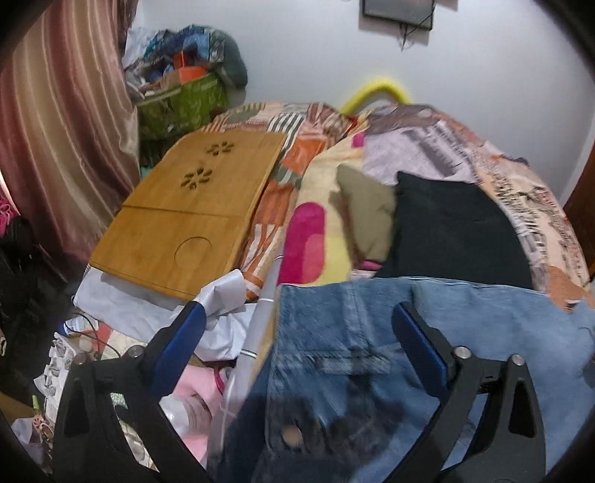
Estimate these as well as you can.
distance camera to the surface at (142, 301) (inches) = 13.7
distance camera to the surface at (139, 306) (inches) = 13.5
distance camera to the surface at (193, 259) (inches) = 12.9
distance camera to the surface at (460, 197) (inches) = 11.8
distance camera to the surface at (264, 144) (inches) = 21.7
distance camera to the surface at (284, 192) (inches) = 20.0
